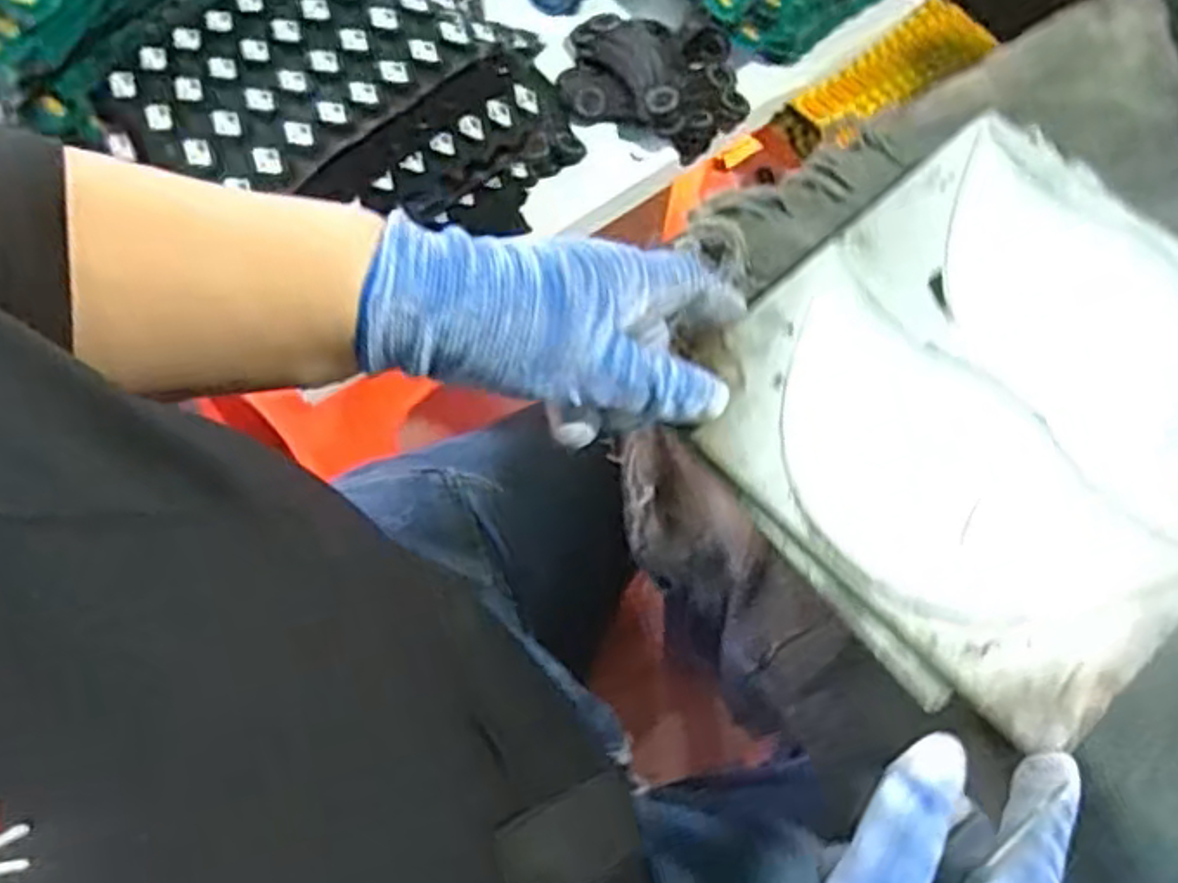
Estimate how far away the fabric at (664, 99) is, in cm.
77.2
